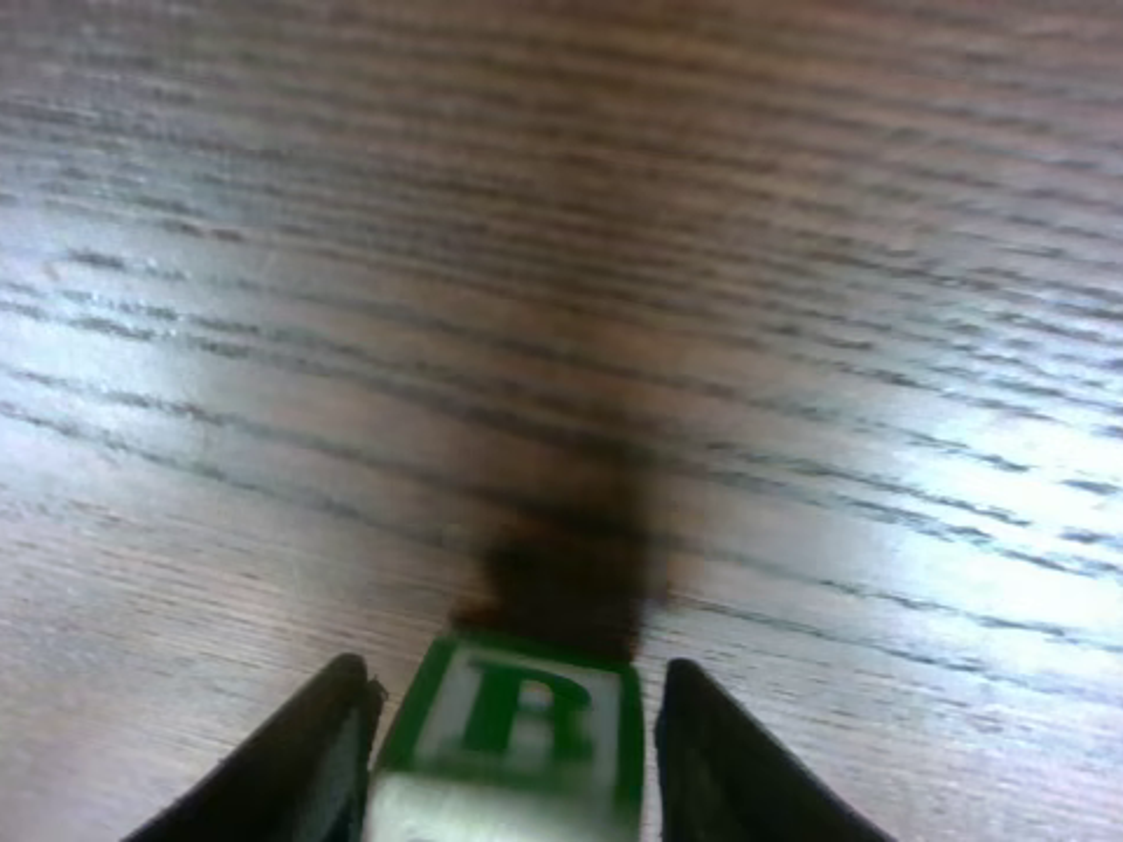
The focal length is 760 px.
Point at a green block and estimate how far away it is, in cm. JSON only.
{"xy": [508, 763], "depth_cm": 8.7}
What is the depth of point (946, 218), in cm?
6.6
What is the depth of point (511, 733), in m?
0.09
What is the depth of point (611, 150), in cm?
6.8
